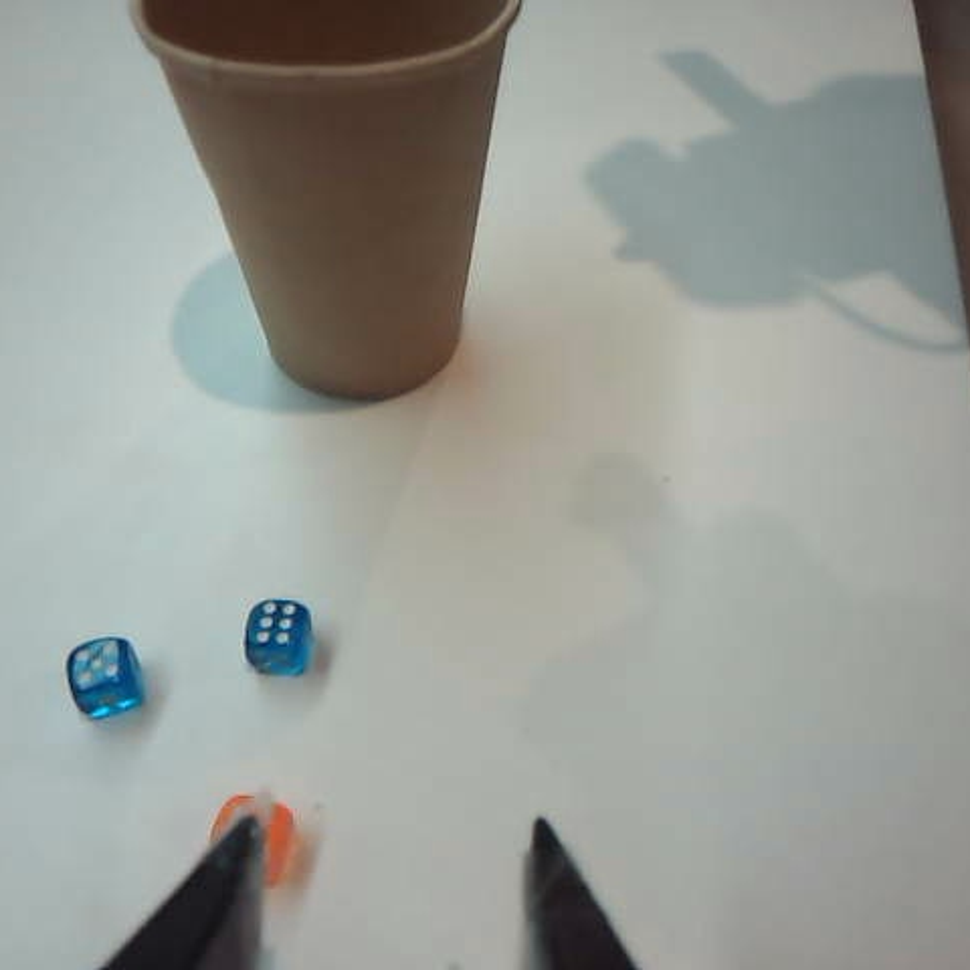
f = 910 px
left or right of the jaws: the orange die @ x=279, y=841 Left
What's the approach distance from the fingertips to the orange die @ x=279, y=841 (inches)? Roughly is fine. Approximately 2 inches
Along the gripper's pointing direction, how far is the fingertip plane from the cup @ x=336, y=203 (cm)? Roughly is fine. Approximately 13 centimetres
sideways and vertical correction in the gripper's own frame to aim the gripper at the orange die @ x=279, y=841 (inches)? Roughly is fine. Left: 1 inch and down: 2 inches
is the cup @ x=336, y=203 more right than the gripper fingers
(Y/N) N
